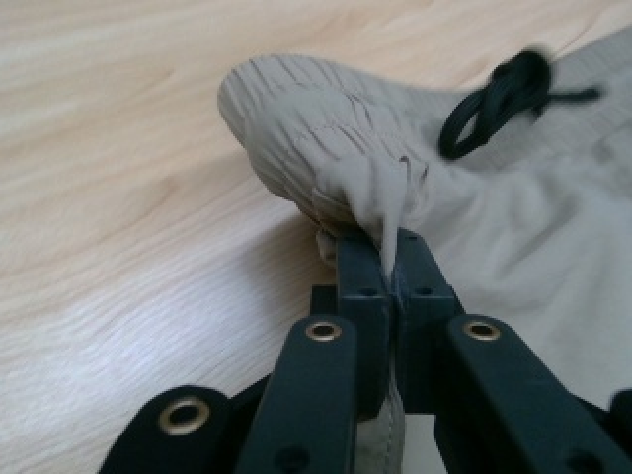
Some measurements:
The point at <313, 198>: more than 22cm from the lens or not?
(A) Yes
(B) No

(B)

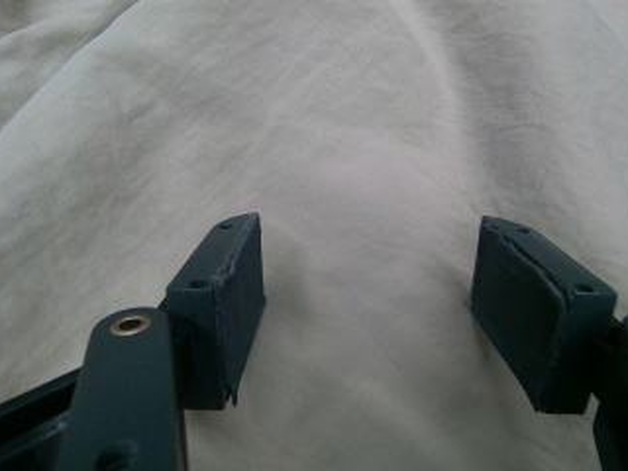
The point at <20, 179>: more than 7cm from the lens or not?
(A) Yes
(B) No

(A)

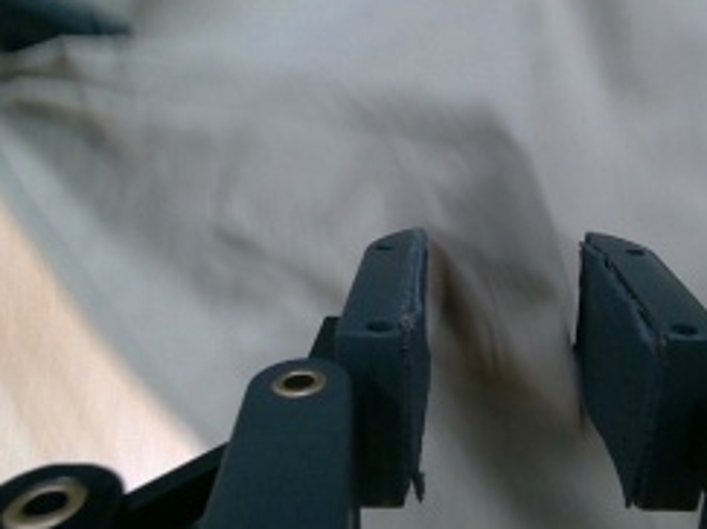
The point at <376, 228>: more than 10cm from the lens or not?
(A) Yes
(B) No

(A)

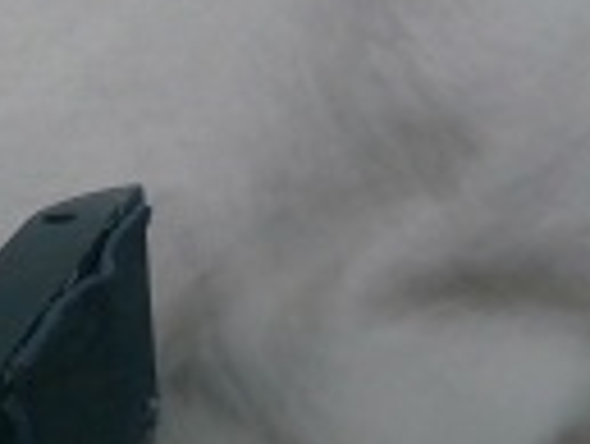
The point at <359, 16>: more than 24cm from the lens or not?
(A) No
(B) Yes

(A)

